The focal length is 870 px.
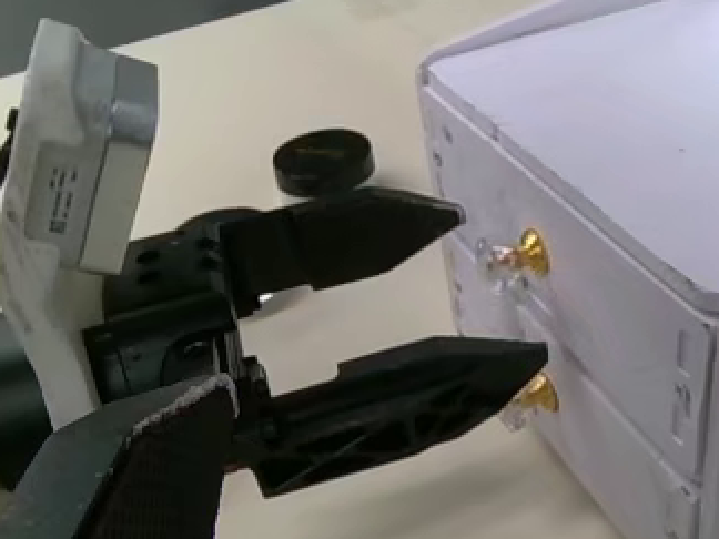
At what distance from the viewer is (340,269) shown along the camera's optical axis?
0.880 feet

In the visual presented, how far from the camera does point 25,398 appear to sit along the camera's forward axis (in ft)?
0.728

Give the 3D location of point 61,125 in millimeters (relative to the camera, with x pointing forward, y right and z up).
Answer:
(188, -61, 29)

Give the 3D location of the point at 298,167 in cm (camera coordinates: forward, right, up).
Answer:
(45.9, -3.0, 5.2)

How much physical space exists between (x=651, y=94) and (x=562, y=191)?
2.12 inches

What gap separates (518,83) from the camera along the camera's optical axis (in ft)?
0.883

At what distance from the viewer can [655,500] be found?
0.224 m

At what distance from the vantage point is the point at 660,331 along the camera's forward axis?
192 mm

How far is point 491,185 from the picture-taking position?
0.262 metres

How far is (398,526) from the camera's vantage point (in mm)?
287

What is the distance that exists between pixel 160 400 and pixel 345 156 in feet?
1.242

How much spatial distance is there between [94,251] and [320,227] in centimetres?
7.7

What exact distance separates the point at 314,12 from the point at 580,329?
550mm

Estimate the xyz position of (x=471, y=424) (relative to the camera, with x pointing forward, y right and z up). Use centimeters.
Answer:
(23.9, 3.1, -4.3)

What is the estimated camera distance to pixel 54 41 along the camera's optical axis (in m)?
0.192

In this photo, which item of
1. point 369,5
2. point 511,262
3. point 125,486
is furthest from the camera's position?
point 369,5

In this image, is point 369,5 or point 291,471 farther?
point 369,5

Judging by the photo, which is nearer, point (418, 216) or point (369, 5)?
point (418, 216)

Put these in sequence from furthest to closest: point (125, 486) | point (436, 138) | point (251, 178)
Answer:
point (251, 178)
point (436, 138)
point (125, 486)

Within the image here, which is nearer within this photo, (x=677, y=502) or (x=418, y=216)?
(x=677, y=502)

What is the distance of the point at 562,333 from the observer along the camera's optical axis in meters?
0.246

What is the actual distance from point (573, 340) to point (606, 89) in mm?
76
